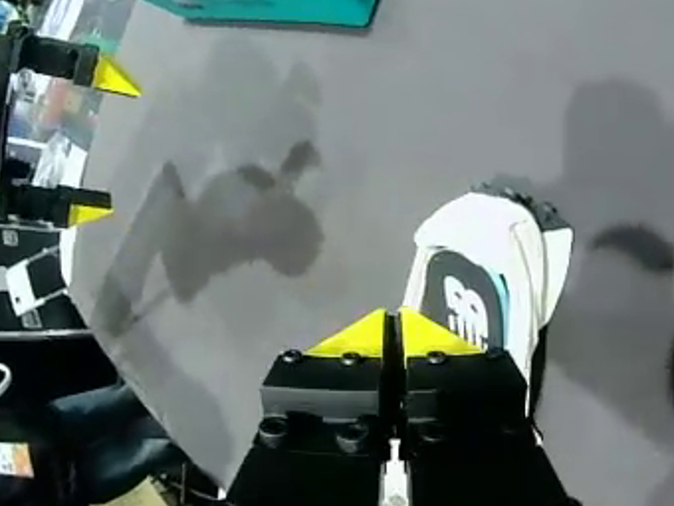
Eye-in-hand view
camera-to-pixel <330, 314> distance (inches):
15
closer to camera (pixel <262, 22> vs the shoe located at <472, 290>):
shoe located at <472, 290>
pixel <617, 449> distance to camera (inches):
10
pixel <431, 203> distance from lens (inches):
13
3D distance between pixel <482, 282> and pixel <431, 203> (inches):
5
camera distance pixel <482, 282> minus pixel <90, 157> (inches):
-22
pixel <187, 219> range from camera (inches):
21
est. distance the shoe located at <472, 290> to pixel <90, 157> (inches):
33
